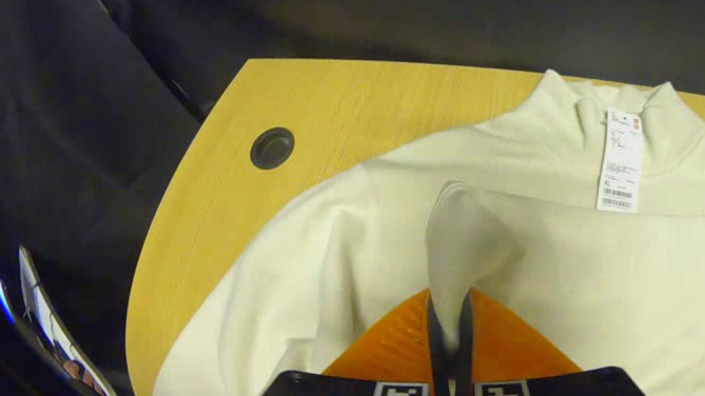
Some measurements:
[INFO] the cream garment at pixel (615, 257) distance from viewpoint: 197 mm
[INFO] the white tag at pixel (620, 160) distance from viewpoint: 230 mm
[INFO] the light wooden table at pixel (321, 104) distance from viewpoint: 398 mm
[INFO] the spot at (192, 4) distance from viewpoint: 406 mm
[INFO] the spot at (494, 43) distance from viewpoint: 313 mm
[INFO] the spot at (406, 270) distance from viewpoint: 270 mm
